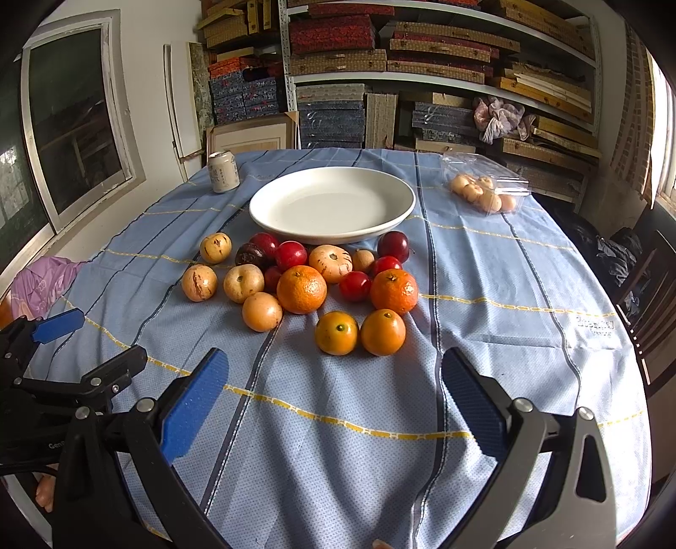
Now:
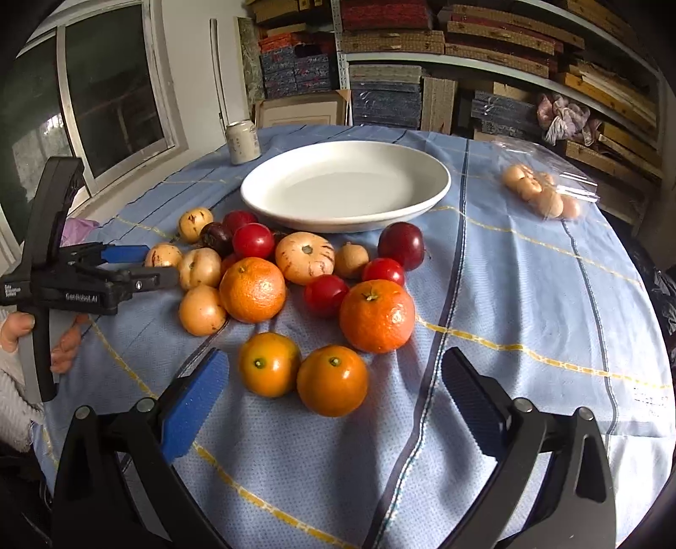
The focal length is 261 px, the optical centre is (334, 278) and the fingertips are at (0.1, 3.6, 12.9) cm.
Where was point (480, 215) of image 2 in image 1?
[438, 219]
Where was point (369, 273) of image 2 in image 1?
[380, 267]
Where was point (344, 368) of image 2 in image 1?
[393, 318]
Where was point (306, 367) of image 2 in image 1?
[368, 326]
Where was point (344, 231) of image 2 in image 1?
[347, 242]
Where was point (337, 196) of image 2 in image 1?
[329, 216]
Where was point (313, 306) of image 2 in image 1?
[349, 294]
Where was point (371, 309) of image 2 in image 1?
[395, 285]
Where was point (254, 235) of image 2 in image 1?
[293, 250]
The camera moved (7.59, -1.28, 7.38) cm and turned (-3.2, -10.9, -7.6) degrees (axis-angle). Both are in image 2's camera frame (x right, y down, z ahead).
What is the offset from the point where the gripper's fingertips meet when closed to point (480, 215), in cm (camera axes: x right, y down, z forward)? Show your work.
Match in image 1: (438, 219)
Lens distortion: too large to triangulate
Depth by eye ≈ 26.6 cm
Right of the camera ≈ 17.3 cm
Down from the camera ≈ -7.4 cm
Offset = (right, down, depth) − fingertips = (17.3, -7.4, 26.6) − (0.1, 3.6, 12.9) = (17.2, -11.0, 13.7) cm
Between the fingers? no
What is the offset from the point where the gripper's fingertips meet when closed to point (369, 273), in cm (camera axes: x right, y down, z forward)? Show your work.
Match in image 1: (380, 267)
Lens distortion: small
Without the rotation = (380, 267) rotated by (3.2, 10.9, 7.6) degrees = (436, 261)
Shift in x = 436 − 369 = 67 px
Pixels from centre = 436 − 334 = 102 px
Depth = (focal length × move right − pixels from centre × move ahead) / shift = (261 × 7.59 − 102 × 7.38) / 67 = (1980.99 − 752.76) / 67 = 1228.23 / 67 = 18.3 cm
Right of the camera = (x − centre x) × depth / focal length = (369 − 334) × 18.3 / 261 = 2.5 cm
Down from the camera = (y − centre y) × depth / focal length = (273 − 278) × 18.3 / 261 = -0.4 cm
Offset = (right, down, depth) − fingertips = (2.5, -0.4, 18.3) − (0.1, 3.6, 12.9) = (2.4, -4.0, 5.4) cm
Between the fingers? no
